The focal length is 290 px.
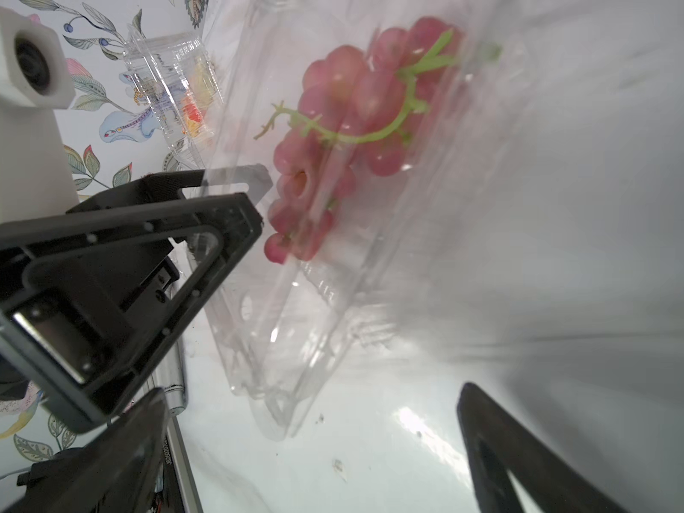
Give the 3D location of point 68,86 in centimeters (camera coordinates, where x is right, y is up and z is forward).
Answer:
(-12.8, 7.4, 11.7)

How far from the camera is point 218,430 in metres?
0.275

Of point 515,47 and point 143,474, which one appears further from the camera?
point 515,47

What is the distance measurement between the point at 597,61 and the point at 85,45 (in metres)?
0.679

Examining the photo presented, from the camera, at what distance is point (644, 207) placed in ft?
0.299

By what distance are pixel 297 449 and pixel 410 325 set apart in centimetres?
11.6

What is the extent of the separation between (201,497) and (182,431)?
0.089m

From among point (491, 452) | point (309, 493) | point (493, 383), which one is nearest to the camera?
point (491, 452)

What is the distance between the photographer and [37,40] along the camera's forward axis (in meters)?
0.102

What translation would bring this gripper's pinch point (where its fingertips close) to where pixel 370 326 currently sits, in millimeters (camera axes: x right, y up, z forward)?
(25, 13, 59)

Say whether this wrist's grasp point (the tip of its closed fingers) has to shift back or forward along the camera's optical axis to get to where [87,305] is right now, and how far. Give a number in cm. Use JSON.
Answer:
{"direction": "back", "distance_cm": 1.8}

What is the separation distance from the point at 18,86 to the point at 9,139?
19mm

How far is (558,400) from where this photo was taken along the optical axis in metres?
0.101

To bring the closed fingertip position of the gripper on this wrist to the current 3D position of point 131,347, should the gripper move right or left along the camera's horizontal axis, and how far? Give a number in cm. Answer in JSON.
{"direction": "left", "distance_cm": 5.7}

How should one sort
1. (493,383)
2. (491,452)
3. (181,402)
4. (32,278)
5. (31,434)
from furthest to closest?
1. (31,434)
2. (181,402)
3. (493,383)
4. (491,452)
5. (32,278)

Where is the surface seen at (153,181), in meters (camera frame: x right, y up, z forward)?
(-0.118, 0.044, 0.165)

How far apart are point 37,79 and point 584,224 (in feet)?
0.686

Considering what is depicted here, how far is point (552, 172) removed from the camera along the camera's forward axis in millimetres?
106

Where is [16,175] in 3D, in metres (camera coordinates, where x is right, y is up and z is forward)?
(-0.124, 0.028, 0.094)

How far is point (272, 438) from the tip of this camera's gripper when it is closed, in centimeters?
14.2

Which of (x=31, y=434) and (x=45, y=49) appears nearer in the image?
(x=45, y=49)

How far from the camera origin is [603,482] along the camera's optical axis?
0.306 feet

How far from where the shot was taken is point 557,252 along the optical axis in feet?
0.341

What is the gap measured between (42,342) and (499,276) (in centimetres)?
14.7

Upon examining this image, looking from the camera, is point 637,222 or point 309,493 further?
point 309,493

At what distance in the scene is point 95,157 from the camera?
0.479 m

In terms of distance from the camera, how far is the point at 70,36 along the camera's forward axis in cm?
41.7
